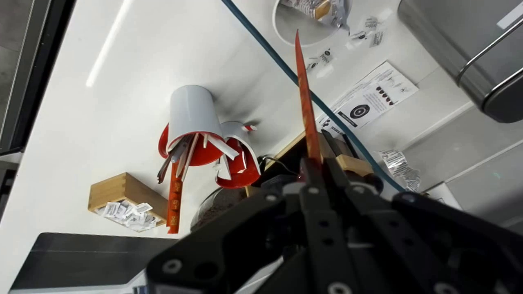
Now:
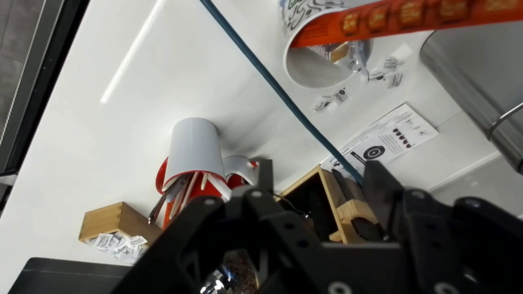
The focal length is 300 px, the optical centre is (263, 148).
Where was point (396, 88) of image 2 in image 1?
[377, 47]
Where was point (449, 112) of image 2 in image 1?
[427, 69]
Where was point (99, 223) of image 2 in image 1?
[105, 193]
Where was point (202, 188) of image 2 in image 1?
[204, 147]
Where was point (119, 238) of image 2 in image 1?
[126, 206]
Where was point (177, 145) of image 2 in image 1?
[177, 111]
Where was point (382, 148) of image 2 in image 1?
[367, 106]
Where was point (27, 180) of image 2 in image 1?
[34, 155]
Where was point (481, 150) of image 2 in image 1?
[456, 101]
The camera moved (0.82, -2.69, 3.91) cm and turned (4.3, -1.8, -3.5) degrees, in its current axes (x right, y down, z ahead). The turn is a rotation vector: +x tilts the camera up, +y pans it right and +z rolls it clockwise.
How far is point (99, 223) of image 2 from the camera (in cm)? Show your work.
In image 1: (105, 193)
Lens distortion: small
Without the rotation = (105, 193) rotated by (-4.3, 1.8, 3.5) degrees = (112, 206)
Shift in y = 206 - 223 = -17 px
Pixels from centre = 206 - 148 = 58 px
Depth = (focal length × move down - pixels from centre × move ahead) / shift = (300 × (-2.69) - 58 × 3.91) / (-17) = (-807 - 226.78) / (-17) = -1033.78 / (-17) = 60.8 cm
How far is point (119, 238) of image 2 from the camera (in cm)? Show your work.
In image 1: (126, 206)
Lens distortion: small
Without the rotation = (126, 206) rotated by (-4.3, 1.8, 3.5) degrees = (131, 220)
Shift in y = 220 - 238 = -18 px
Pixels from centre = 220 - 148 = 72 px
Depth = (focal length × move down - pixels from centre × move ahead) / shift = (300 × (-2.69) - 72 × 3.91) / (-18) = (-807 - 281.52) / (-18) = -1088.52 / (-18) = 60.5 cm
